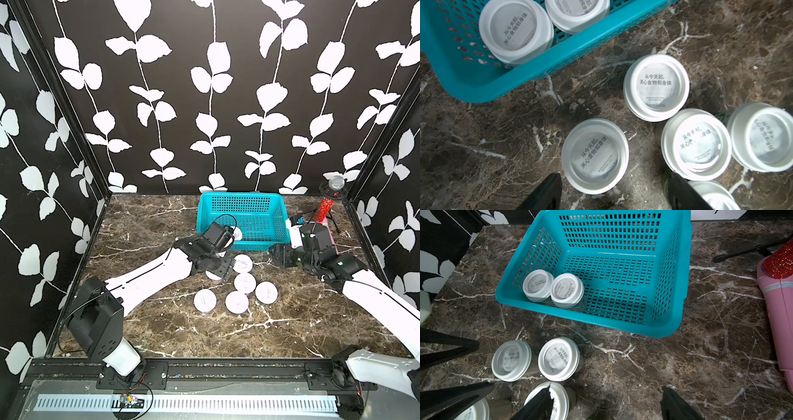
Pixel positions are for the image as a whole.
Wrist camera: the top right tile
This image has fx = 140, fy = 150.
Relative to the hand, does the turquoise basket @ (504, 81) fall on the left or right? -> Left
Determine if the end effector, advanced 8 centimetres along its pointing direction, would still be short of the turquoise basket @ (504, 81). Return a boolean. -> False
